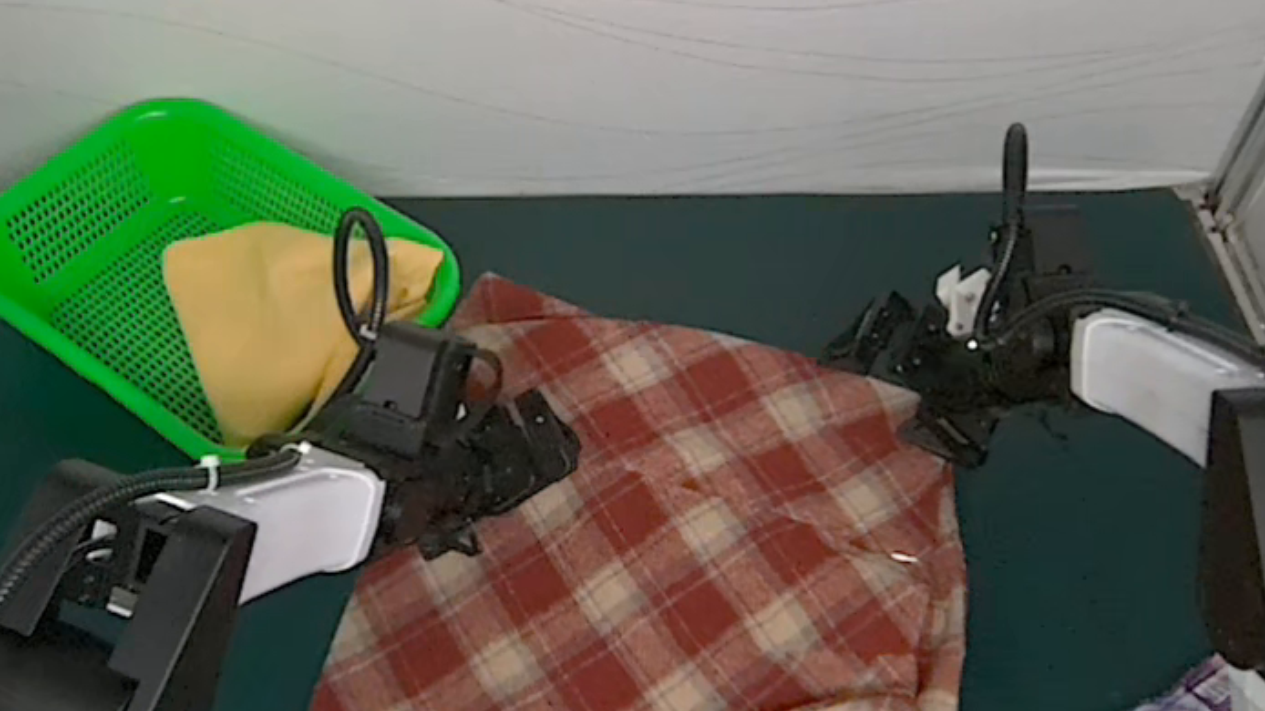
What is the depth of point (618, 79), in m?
1.16
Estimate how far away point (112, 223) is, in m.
1.20
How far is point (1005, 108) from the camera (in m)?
1.20
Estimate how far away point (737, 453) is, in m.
1.04
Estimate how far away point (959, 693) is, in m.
0.91
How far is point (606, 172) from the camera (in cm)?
124.6
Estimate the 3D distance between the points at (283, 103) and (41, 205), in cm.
22.5
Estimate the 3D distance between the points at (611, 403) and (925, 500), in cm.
25.3
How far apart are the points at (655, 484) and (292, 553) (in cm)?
42.7
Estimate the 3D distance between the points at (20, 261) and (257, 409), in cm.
28.4
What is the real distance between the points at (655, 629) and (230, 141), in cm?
57.2
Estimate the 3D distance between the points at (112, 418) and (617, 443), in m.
0.38
